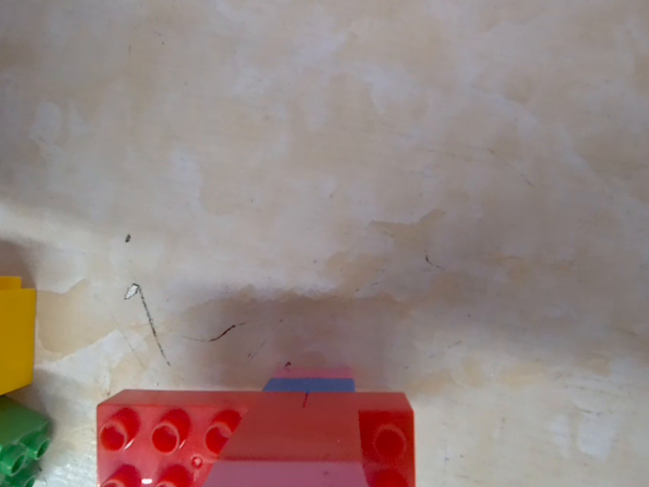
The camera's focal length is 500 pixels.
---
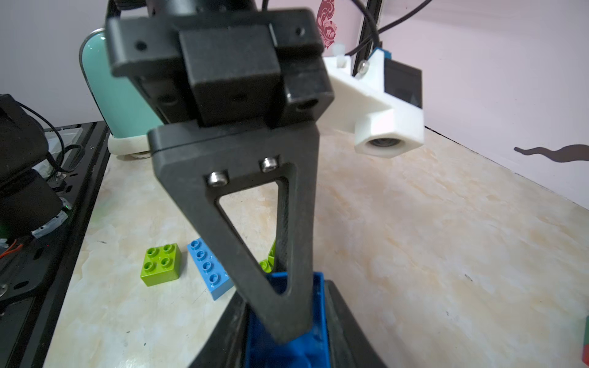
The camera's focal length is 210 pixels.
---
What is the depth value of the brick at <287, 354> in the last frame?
Roughly 89 mm

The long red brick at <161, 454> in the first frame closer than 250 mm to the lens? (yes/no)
Yes

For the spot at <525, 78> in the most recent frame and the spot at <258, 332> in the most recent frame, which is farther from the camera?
The spot at <525, 78> in the most recent frame

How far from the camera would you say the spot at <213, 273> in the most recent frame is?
Roughly 211 mm

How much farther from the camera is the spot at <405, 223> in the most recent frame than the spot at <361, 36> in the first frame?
89 mm

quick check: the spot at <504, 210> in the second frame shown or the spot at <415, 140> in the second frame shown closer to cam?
The spot at <415, 140> in the second frame shown

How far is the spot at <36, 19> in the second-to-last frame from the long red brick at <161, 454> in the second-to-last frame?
Roughly 182 mm

